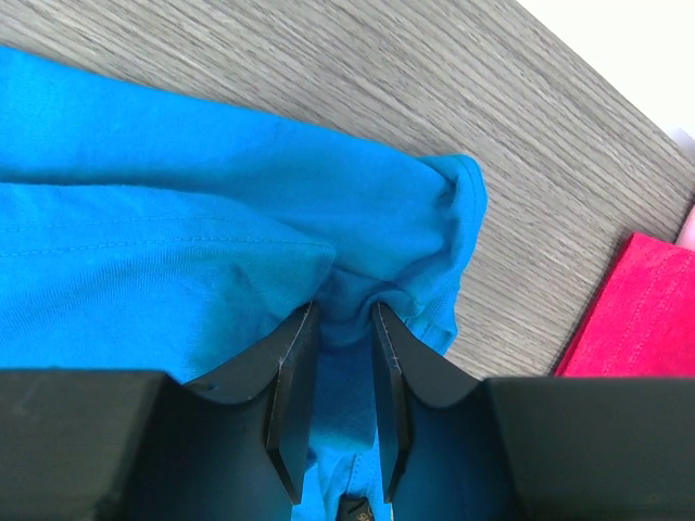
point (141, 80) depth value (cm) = 12.9
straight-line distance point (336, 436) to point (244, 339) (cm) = 4.7
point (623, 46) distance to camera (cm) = 16.6
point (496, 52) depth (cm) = 15.6
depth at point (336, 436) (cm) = 14.7
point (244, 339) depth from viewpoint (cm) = 13.9
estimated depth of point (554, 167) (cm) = 17.1
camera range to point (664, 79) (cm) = 17.2
